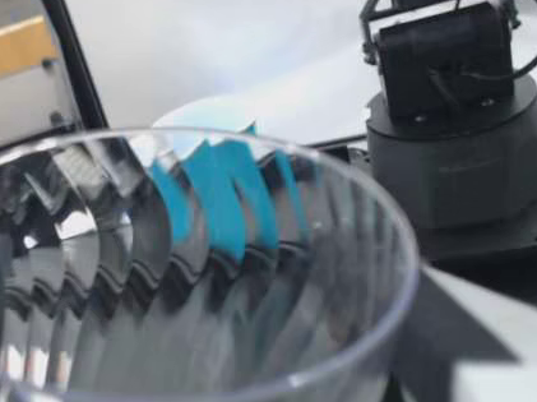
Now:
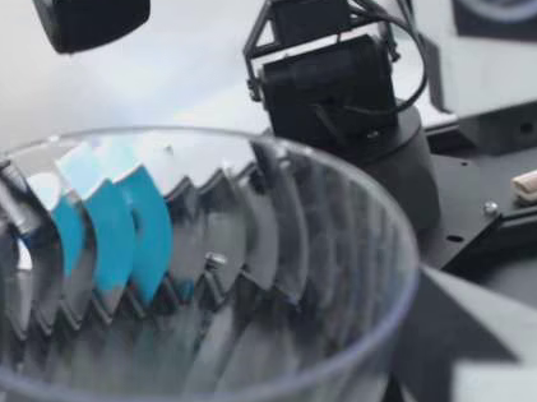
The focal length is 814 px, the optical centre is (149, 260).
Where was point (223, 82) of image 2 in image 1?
[324, 50]
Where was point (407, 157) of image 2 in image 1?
[521, 127]
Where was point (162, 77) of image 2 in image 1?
[264, 43]
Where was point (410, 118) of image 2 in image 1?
[526, 87]
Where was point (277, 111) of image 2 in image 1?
[392, 76]
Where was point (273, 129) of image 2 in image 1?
[386, 93]
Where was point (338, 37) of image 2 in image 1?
[458, 3]
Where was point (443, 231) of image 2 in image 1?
out of view
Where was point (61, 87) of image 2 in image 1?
[165, 50]
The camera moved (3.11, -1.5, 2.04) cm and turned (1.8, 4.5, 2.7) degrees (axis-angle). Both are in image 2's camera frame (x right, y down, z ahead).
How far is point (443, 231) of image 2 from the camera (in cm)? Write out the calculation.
Match in image 1: out of view, so can't triangulate
Depth by eye ≈ 59.6 cm
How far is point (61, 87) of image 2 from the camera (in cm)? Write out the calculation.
Match in image 1: (165, 50)
Lens distortion: small
Without the rotation = (165, 50) rotated by (-1.8, -4.5, -2.7) degrees = (92, 78)
Parallax in x = 92 - 61 = 31 px
Pixels from centre = 92 - 149 = -57 px
Depth = (focal length × move right - pixels from centre × move ahead) / parallax = (814 × 3.11 - (-57) × 2.04) / 31 = (2531.54 - (-116.28)) / 31 = 2647.82 / 31 = 85.4 cm
